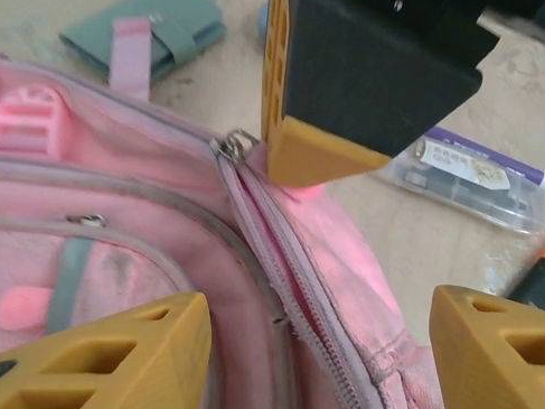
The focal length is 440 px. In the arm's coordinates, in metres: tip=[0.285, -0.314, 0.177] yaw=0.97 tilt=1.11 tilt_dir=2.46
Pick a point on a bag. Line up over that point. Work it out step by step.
Bag: at (104, 204)
Where the gripper would land: (281, 372)
Error right in the picture ≈ -0.078 m
Error up in the picture ≈ 0.063 m
Picture right, in the arm's axes = (cos(yaw), sin(yaw)) = (cos(0.97), sin(0.97)) = (0.565, 0.825)
Picture up, in the arm's axes = (-sin(yaw), cos(yaw)) = (-0.825, 0.565)
Move = error right × picture right + error up × picture up = -0.078 × (0.565, 0.825) + 0.063 × (-0.825, 0.565) = (-0.096, -0.029) m
Target = tip + move = (0.285, -0.314) + (-0.096, -0.029) = (0.189, -0.343) m
Distance to move = √((-0.096)² + (-0.029)²) = 0.100 m
Lined up already (within 0.02 m)? 0.100 ≥ 0.02, so no
